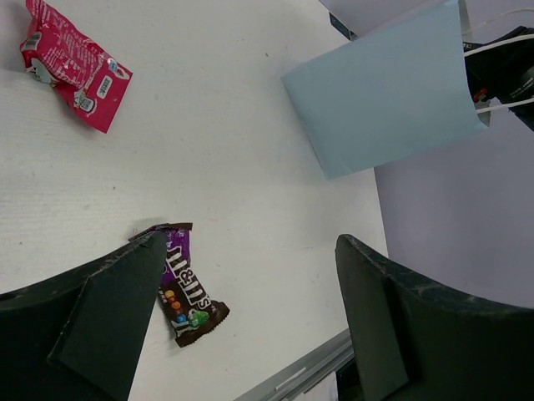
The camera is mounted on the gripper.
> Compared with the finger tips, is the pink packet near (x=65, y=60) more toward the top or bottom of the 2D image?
The pink packet near (x=65, y=60) is nearer the top of the 2D image than the finger tips.
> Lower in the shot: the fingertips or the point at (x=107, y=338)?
In the shot, the point at (x=107, y=338) appears lower than the fingertips.
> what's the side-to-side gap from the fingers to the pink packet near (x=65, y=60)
About 6.2 inches left, I think.
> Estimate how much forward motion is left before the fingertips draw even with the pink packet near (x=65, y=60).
Approx. 7.0 inches.
